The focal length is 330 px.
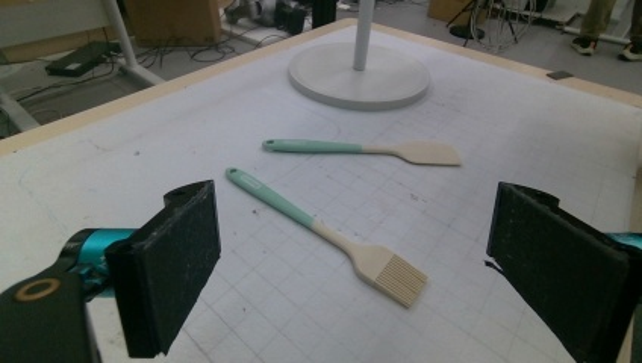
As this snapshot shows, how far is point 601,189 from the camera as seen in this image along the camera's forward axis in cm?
32.6

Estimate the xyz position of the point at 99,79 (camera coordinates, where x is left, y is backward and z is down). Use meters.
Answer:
(1.214, -1.784, -0.556)

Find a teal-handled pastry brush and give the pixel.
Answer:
[323,230]

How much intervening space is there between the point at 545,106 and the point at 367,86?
0.819 ft

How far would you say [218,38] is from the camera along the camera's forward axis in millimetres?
2116

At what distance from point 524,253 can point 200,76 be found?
1.598 feet

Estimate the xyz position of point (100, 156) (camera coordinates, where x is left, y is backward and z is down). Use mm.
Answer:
(225, -333, -25)

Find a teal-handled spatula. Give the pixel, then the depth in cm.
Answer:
(364, 148), 35.1 cm

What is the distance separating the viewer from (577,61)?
2.110 meters

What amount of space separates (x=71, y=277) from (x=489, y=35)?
2.892 m

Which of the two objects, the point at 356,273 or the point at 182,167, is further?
the point at 182,167

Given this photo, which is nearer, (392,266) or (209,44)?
(392,266)

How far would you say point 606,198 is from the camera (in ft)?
1.039

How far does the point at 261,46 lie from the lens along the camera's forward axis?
6.720ft

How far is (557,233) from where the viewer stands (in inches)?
2.68

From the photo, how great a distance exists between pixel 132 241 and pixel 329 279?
19.2cm

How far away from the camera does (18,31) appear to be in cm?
137.4

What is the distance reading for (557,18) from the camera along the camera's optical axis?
254.2 cm
